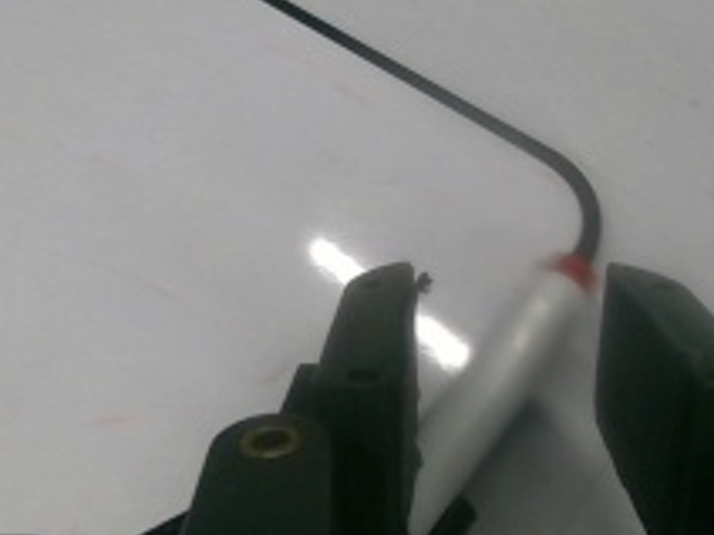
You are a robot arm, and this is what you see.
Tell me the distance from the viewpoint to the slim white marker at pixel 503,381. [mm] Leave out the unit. 105
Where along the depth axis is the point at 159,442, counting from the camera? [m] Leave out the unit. 0.116
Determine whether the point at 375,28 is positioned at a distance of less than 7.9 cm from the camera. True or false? false
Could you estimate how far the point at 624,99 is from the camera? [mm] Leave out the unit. 154
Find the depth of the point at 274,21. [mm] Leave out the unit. 171
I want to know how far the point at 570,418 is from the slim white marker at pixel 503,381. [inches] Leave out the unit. 0.7
